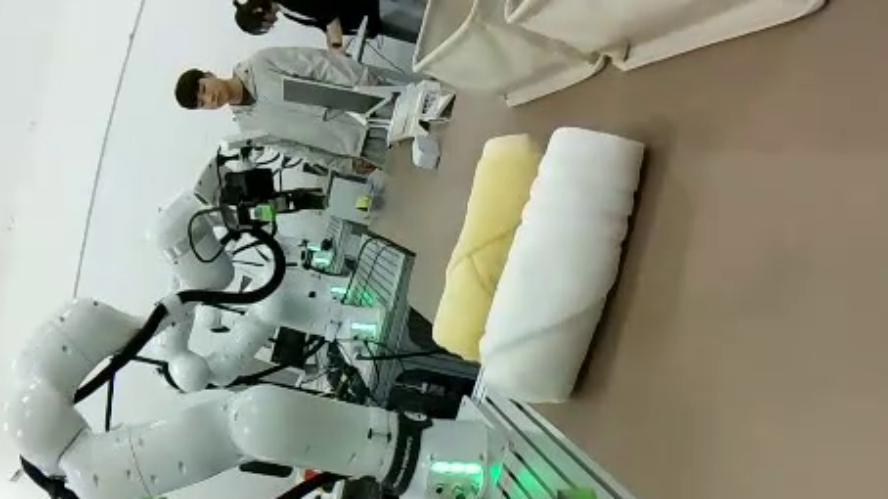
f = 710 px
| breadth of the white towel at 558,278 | 8.0 cm |
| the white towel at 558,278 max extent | 21.1 cm |
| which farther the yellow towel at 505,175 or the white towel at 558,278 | the yellow towel |
